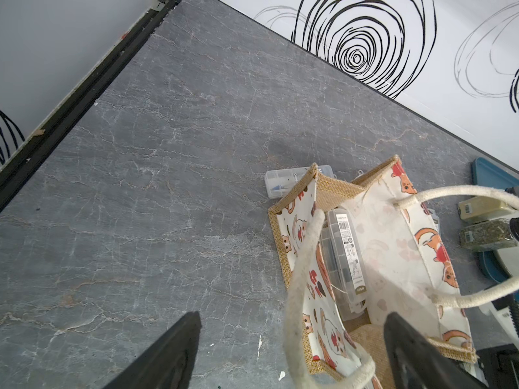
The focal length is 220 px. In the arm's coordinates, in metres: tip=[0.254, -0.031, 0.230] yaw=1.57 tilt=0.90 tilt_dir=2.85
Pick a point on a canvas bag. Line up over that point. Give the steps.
Canvas bag: pixel (414, 288)
Going straight down, the gripper lands at: (234, 298)
Gap right in the image ~ 0.216 m
Gap up in the image ~ 0.012 m
Image right, in the arm's axes = (cos(yaw), sin(yaw)) = (cos(1.57), sin(1.57)) = (0.001, 1.000)
Image up, in the arm's axes = (-sin(yaw), cos(yaw)) = (-1.000, 0.001)
Move = gap right * image right + gap up * image up = 0.216 * (0.001, 1.000) + 0.012 * (-1.000, 0.001) = (-0.012, 0.216) m
Target = tip + move = (0.254, -0.031) + (-0.012, 0.216) = (0.242, 0.185) m
Distance to move = sqrt((-0.012)**2 + 0.216**2) = 0.216 m
Lined up before moving (within 0.02 m)? 0.216 >= 0.02, so no
